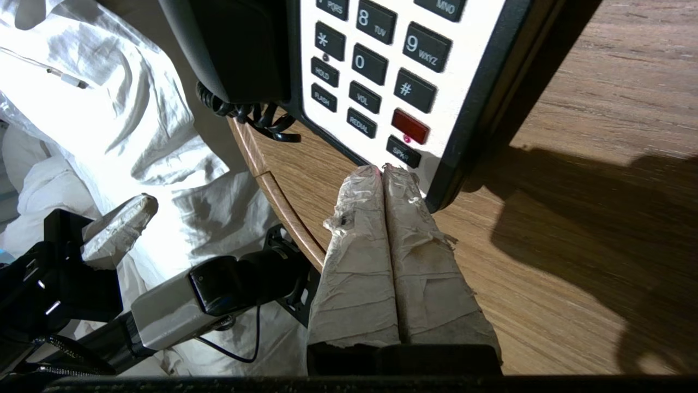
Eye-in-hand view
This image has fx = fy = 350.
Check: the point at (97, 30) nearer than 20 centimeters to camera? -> No.
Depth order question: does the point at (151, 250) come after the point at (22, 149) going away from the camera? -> No.
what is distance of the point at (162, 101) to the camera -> Close to 50.1 centimeters.
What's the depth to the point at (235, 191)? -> About 69.3 centimeters from the camera.
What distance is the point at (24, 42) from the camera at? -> About 42.4 centimeters.
